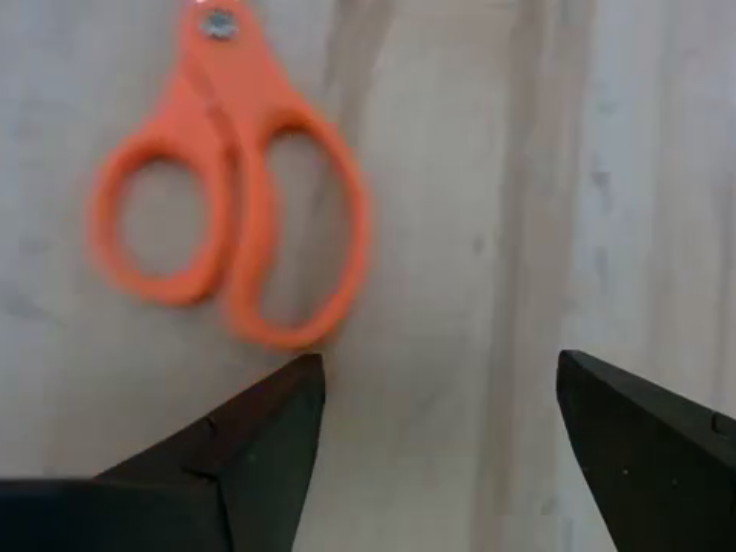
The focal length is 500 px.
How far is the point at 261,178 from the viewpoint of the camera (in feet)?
0.361

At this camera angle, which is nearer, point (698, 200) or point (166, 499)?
point (166, 499)

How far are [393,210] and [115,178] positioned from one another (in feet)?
0.200

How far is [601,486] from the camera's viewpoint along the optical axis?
0.283 feet

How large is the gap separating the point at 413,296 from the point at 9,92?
0.316 ft

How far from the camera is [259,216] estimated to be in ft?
0.357

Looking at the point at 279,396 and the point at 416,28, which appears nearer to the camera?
the point at 279,396

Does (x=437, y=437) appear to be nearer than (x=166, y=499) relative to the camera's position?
No

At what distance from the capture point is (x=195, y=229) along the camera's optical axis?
111 millimetres

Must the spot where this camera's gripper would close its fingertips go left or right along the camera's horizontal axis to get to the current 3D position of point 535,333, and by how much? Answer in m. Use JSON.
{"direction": "right", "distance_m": 0.028}

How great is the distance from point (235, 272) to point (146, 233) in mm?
21

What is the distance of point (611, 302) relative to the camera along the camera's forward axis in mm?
131

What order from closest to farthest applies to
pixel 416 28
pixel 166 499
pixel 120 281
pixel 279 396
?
1. pixel 166 499
2. pixel 279 396
3. pixel 120 281
4. pixel 416 28

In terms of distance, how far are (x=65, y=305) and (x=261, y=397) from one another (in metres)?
0.052

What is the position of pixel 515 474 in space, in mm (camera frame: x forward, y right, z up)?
(122, 37, -50)

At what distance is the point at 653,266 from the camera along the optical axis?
135mm

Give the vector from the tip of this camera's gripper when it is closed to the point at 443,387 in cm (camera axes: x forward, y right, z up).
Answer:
(1.1, 0.3, -0.7)

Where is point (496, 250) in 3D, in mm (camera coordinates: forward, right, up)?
(125, 33, 6)

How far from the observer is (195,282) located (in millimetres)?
105

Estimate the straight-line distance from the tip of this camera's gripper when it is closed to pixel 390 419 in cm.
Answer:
1.8

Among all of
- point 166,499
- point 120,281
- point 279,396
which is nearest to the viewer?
point 166,499

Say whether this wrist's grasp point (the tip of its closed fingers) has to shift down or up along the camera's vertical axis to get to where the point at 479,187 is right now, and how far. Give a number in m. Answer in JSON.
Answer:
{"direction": "up", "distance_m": 0.043}

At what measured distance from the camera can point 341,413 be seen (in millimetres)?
114

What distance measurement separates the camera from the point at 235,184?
0.111 metres

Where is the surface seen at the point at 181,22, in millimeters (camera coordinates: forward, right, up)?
(114, -42, 57)

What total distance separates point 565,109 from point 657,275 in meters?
0.053

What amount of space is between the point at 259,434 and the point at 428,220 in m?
0.070
